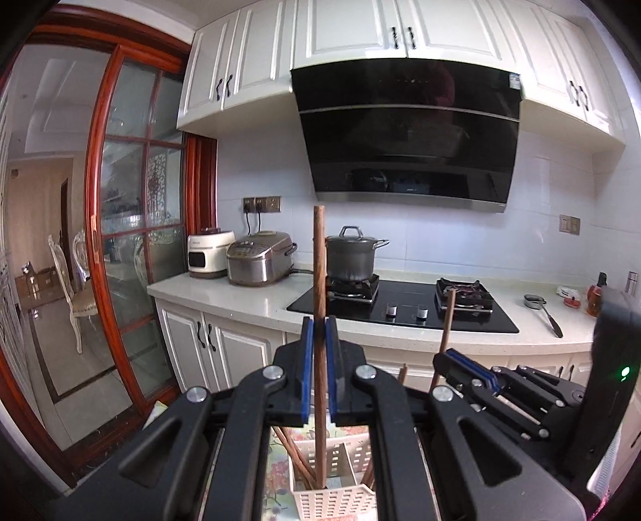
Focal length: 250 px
### Find the real distance, not the image one, between point 200,330 and point 227,224. I need it in m.
0.76

### Is it the case that point 261,289 lies farther from the camera than point 222,158?
Nope

### distance from point 202,215 to point 297,326? I need it in m.
1.12

### What depth does the camera see point 202,215 at? I need it in m.
1.46

### How far does point 261,289 sit from point 213,181? I need it in m.
0.87

